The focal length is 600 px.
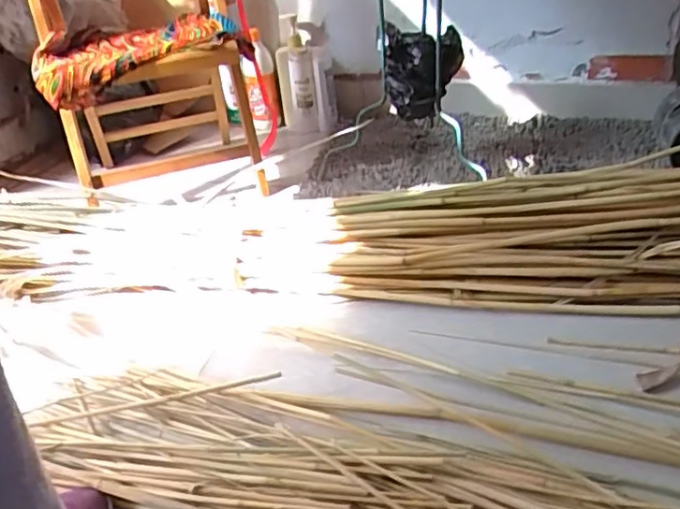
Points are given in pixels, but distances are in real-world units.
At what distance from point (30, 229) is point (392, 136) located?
0.730 metres

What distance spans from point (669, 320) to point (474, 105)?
0.684m

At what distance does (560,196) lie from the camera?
791 mm

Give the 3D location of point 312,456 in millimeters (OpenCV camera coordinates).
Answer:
(-28, 204, 610)

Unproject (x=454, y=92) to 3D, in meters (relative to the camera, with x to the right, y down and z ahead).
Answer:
(0.244, -0.346, 1.287)

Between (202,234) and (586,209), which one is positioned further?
(202,234)

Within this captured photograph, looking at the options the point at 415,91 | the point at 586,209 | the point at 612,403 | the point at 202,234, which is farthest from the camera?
the point at 415,91

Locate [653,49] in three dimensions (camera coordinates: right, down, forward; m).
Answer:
(0.608, -0.399, 1.174)

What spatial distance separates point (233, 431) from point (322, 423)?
0.097m

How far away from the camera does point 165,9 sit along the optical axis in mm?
1270

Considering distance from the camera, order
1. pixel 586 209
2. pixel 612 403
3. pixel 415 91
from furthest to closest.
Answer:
pixel 415 91 → pixel 586 209 → pixel 612 403

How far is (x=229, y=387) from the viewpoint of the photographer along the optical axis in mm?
680

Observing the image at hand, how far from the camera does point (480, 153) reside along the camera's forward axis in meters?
1.178

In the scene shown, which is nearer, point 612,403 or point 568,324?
point 612,403

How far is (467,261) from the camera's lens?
0.786 metres

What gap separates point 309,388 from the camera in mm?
728

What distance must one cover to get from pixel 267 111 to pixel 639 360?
961 mm

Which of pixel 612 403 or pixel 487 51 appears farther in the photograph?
pixel 487 51

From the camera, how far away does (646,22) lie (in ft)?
3.798

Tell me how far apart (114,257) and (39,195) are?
0.176 m

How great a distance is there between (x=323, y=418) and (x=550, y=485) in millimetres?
238

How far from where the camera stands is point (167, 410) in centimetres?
68.6

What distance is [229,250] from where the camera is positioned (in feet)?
2.793
